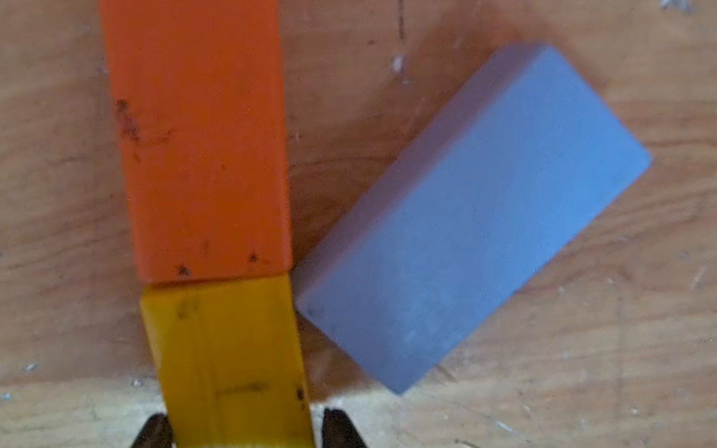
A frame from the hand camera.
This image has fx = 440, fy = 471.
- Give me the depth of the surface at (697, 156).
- approx. 4.3 in
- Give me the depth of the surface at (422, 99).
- approx. 3.7 in
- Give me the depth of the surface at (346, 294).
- approx. 3.4 in
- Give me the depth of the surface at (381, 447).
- approx. 4.6 in
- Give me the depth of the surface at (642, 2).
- approx. 3.8 in
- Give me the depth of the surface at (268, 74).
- approx. 2.8 in
